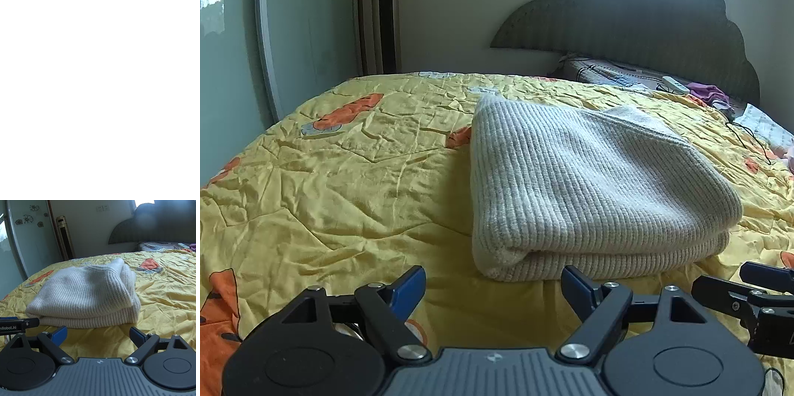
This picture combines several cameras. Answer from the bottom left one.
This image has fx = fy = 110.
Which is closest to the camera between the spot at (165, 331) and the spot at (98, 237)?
spot at (165, 331)
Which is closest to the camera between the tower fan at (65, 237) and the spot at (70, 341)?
spot at (70, 341)
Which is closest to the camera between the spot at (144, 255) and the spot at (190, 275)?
spot at (190, 275)
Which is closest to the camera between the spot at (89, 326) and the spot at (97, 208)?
spot at (89, 326)
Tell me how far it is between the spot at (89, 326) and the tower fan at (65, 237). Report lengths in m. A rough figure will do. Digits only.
1.40
